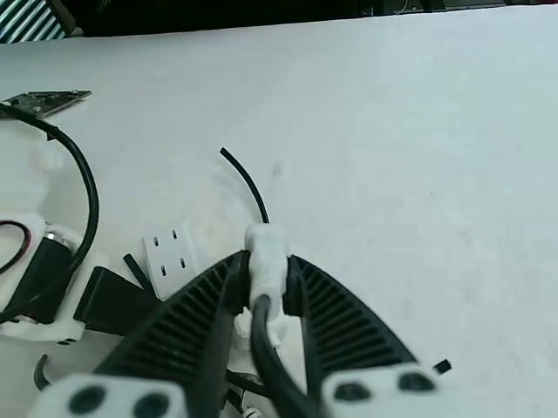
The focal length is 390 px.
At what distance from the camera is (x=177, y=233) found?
0.822 feet

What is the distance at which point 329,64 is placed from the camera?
0.357 meters

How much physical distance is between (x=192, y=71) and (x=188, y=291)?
31.9cm

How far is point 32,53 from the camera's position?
17.83 inches

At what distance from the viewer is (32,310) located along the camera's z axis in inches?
6.27

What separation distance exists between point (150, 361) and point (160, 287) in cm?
15.4

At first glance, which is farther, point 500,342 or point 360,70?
point 360,70

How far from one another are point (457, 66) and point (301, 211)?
0.187 meters

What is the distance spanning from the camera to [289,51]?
37.7 cm

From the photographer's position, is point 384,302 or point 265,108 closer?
point 384,302

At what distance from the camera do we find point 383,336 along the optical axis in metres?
0.090

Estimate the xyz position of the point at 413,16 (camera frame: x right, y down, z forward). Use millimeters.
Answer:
(132, -177, 376)

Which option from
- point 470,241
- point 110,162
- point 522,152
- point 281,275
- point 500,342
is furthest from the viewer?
point 110,162

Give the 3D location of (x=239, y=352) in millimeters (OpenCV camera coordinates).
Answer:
(-19, 80, 214)

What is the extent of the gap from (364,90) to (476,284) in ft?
0.591

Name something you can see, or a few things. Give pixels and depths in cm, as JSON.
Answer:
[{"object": "white outlet socket", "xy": [172, 252], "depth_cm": 24.3}, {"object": "small white plug", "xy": [263, 252], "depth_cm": 12.5}]

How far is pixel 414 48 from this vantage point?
0.351 m

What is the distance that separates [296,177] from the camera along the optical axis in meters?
0.290
